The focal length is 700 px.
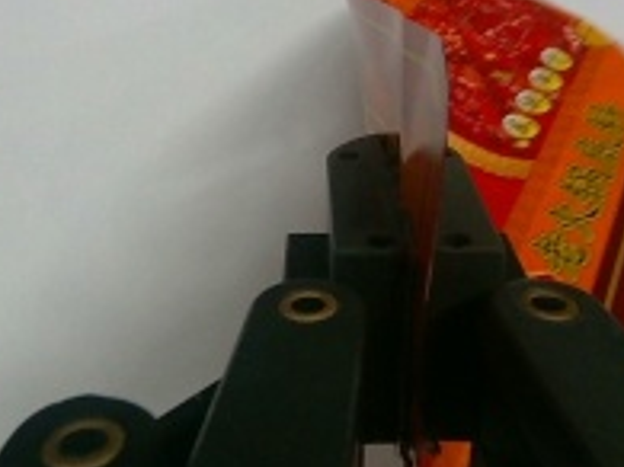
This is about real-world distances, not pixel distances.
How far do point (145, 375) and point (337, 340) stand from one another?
0.108 m

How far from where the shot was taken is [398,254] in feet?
0.266

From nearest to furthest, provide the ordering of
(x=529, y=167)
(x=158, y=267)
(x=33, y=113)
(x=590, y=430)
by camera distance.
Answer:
(x=590, y=430), (x=529, y=167), (x=158, y=267), (x=33, y=113)

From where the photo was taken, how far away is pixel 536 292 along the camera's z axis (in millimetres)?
74

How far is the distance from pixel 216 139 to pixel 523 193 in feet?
0.308

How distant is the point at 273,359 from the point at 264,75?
16.6cm

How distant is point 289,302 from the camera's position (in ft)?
0.243

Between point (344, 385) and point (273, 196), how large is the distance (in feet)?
0.443

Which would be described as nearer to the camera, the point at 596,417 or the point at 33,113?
the point at 596,417

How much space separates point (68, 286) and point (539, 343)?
13.8cm

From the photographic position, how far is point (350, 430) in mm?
57

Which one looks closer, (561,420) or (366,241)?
(561,420)

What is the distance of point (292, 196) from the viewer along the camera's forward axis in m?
0.195

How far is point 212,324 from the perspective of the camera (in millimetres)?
173

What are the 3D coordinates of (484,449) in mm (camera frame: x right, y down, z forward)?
(19, 24, 78)

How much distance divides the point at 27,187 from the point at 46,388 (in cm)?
5.9

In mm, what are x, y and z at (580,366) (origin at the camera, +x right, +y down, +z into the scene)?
(24, 12, 63)

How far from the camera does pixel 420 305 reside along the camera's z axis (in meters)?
0.079

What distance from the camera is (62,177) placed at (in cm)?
19.4

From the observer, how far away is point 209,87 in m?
0.215

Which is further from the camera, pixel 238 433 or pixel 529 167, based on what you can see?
pixel 529 167

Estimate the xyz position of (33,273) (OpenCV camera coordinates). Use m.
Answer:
(-0.071, 0.010, 0.178)

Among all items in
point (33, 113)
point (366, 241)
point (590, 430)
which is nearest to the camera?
point (590, 430)
